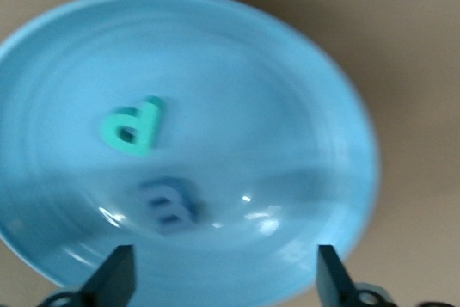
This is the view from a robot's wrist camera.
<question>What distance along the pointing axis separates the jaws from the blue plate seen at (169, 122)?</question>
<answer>0.9 cm.</answer>
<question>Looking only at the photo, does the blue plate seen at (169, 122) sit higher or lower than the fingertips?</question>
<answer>Higher.</answer>
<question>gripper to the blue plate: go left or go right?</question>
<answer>Left.</answer>
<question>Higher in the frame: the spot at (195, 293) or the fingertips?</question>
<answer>The fingertips.</answer>
